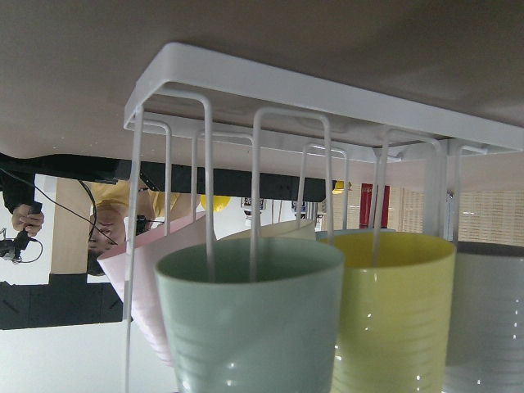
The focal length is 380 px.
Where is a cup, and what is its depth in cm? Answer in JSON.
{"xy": [242, 336], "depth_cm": 12.3}
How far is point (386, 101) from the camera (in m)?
0.186
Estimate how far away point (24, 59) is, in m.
0.168
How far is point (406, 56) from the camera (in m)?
0.140
